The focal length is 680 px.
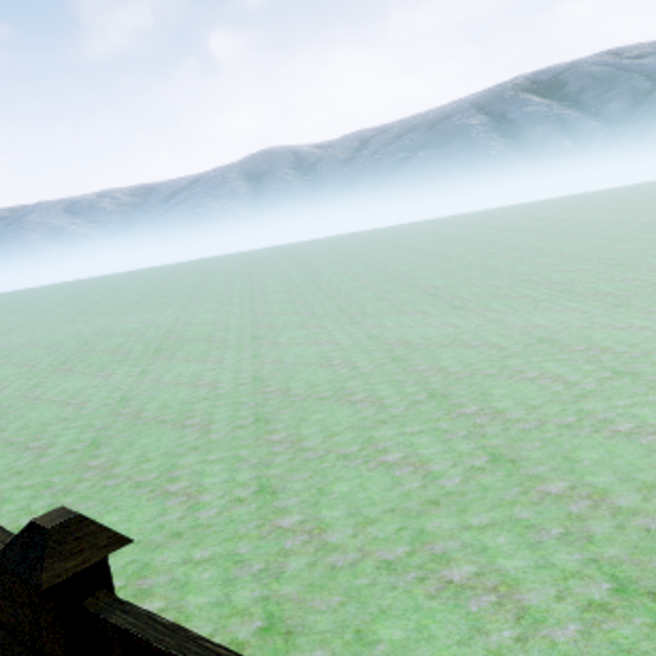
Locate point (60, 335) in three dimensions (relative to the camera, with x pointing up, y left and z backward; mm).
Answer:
(-256, 9147, -22036)

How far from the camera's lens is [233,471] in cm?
819

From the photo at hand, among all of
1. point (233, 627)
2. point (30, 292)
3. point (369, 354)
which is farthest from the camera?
point (30, 292)

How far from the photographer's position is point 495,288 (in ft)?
66.0

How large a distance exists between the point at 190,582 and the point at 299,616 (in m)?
1.13

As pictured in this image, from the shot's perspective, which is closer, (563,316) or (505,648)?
(505,648)

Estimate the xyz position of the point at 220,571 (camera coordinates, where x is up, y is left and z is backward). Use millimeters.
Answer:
(-2179, 970, -5919)

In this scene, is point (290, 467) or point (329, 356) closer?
point (290, 467)

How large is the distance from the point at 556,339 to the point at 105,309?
20.9 m

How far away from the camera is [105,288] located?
39355mm

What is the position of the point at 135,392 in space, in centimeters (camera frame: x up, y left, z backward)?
(-127, 375, -1271)

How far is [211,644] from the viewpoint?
1.68m

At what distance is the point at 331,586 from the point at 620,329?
9.52 metres

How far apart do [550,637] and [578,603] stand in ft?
1.52

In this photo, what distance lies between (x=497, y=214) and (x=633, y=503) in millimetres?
42878

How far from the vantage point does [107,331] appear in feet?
70.4

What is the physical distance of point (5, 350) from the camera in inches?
804

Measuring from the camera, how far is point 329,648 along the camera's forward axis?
4812mm

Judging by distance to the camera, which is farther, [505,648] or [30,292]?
[30,292]

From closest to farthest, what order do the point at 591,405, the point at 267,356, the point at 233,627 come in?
the point at 233,627
the point at 591,405
the point at 267,356

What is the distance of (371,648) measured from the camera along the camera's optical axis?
15.7 feet

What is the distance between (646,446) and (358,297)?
14632 mm

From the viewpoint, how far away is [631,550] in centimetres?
583
